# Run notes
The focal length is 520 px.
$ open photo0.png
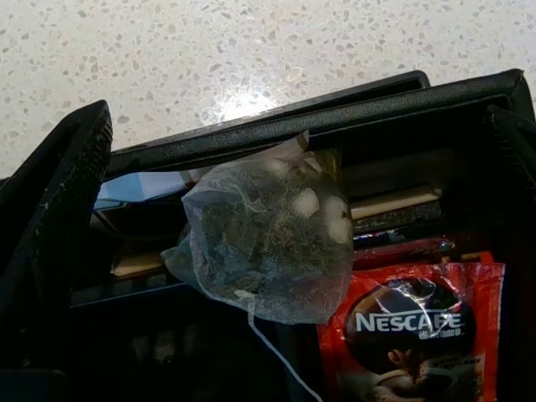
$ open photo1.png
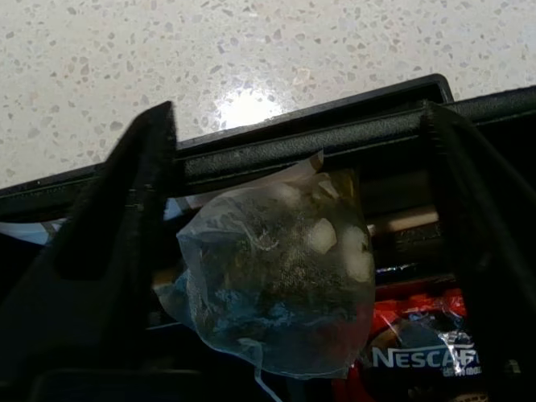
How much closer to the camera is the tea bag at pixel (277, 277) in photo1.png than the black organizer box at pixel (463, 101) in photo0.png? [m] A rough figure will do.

0.03

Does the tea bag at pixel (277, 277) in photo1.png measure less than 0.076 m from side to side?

yes

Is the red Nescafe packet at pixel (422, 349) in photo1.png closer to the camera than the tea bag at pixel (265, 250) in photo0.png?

no

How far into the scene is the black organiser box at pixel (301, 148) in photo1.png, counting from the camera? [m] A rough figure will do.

0.13

